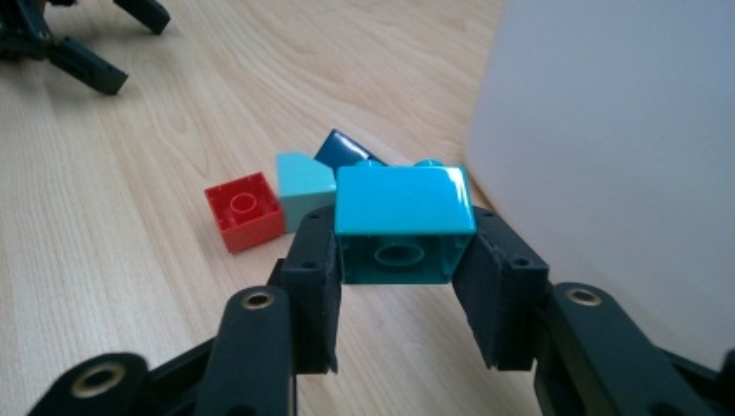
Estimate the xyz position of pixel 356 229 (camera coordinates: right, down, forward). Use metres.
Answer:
(-0.002, 0.005, 0.086)

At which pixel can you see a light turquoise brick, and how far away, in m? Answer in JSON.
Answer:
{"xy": [300, 186], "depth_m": 0.190}

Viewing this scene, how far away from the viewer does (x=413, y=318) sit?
18.2 cm

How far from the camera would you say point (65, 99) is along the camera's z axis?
268 mm

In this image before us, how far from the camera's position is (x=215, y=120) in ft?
0.87

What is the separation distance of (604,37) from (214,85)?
0.857 feet

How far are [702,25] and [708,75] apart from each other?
0.01 metres

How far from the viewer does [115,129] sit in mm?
253

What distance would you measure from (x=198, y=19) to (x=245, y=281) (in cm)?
29.4

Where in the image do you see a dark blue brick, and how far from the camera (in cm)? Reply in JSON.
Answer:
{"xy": [347, 149], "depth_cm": 21.4}

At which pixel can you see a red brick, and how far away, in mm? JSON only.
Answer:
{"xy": [245, 210], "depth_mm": 189}

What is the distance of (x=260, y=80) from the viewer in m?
0.30

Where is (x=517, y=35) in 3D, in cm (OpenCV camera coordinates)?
(6.6, -7.6, 16.4)

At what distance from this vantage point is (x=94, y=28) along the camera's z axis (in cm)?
33.3

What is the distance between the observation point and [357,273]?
0.10m

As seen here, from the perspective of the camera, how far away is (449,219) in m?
0.09

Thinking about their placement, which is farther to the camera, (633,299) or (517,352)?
(633,299)

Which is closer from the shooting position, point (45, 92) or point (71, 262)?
point (71, 262)

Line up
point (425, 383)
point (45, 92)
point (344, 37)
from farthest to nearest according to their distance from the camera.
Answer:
point (344, 37), point (45, 92), point (425, 383)

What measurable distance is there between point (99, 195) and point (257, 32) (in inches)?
8.38
